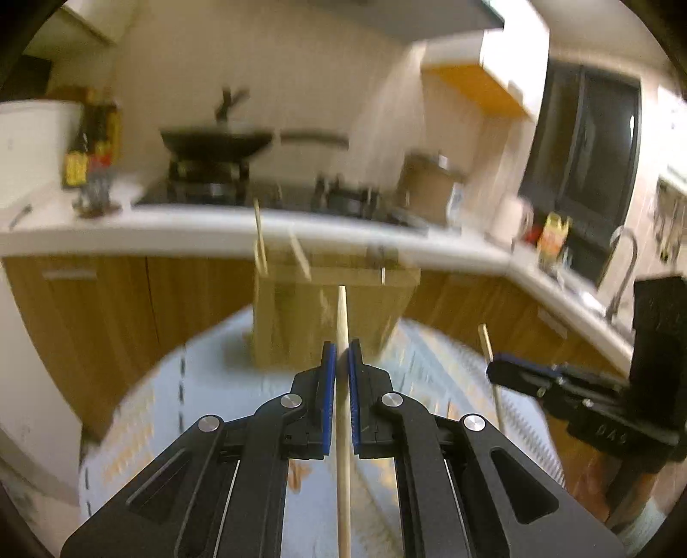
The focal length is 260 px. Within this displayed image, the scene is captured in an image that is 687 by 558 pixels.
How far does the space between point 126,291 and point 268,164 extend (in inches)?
27.72

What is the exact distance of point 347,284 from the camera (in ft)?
0.87

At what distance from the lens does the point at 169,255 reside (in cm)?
37.2

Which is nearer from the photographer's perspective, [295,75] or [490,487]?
[490,487]

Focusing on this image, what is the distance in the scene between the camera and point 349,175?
1.04 m

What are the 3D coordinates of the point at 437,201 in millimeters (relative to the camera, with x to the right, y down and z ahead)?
(332, -294, 857)

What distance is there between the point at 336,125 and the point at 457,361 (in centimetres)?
92.5

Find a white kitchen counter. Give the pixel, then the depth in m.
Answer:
(171, 223), 0.340 m

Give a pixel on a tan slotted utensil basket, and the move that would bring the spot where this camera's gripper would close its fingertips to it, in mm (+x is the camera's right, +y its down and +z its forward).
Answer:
[292, 317], offset (-53, -1, 140)

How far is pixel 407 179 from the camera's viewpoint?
0.90 m

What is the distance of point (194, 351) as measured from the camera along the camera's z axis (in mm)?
297

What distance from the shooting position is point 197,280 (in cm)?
42.2

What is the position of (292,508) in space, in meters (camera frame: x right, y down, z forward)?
(-0.046, 0.201, 0.171)

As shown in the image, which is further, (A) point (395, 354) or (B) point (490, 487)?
(A) point (395, 354)

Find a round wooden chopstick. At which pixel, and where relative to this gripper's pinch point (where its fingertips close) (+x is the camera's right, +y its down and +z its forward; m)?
(343, 312), offset (0.000, -0.020, 0.013)

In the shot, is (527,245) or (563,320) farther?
(527,245)

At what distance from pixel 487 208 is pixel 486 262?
2.181 feet

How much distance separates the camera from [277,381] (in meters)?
0.30

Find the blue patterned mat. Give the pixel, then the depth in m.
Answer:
(205, 377), 0.271 m

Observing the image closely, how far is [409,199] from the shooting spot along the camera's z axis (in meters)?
0.90

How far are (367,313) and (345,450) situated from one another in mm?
203
